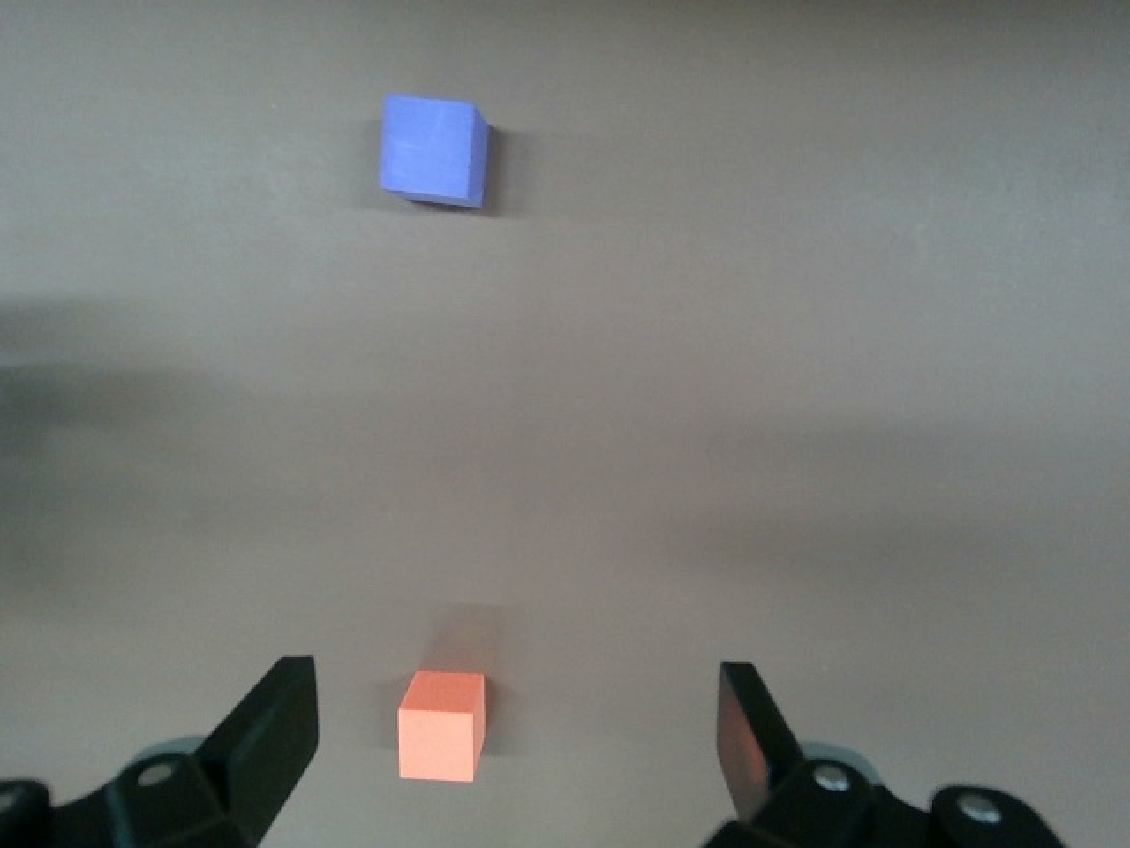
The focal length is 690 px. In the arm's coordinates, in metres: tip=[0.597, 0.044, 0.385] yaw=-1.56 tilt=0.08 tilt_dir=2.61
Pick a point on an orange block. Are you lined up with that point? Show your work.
Orange block: pixel (440, 725)
Where the gripper would land: (570, 412)
Offset right in the picture ≈ -0.106 m
Offset up in the picture ≈ -0.245 m
Picture right, in the arm's axes = (cos(yaw), sin(yaw)) = (cos(-1.56), sin(-1.56)) = (0.011, -1.000)
Picture up, in the arm's axes = (-sin(yaw), cos(yaw)) = (1.000, 0.011)
Move = offset right × picture right + offset up × picture up = -0.106 × (0.011, -1.000) + (-0.245) × (1.000, 0.011) = (-0.246, 0.103) m
Goal = tip + move = (0.597, 0.044) + (-0.246, 0.103) = (0.351, 0.147) m
Length of the move = √((-0.246)² + 0.103²) = 0.267 m
Lined up (within 0.02 m)? 0.267 ≥ 0.02, so no
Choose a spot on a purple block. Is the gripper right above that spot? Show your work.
Purple block: pixel (429, 147)
Where the gripper would land: (570, 412)
Offset right in the picture ≈ -0.089 m
Offset up in the picture ≈ 0.190 m
Picture right, in the arm's axes = (cos(yaw), sin(yaw)) = (cos(-1.56), sin(-1.56)) = (0.011, -1.000)
Picture up, in the arm's axes = (-sin(yaw), cos(yaw)) = (1.000, 0.011)
Move = offset right × picture right + offset up × picture up = -0.089 × (0.011, -1.000) + 0.190 × (1.000, 0.011) = (0.189, 0.091) m
Goal = tip + move = (0.597, 0.044) + (0.189, 0.091) = (0.786, 0.135) m
Length of the move = √(0.189² + 0.091²) = 0.210 m
Lined up (within 0.02 m)? 0.210 ≥ 0.02, so no
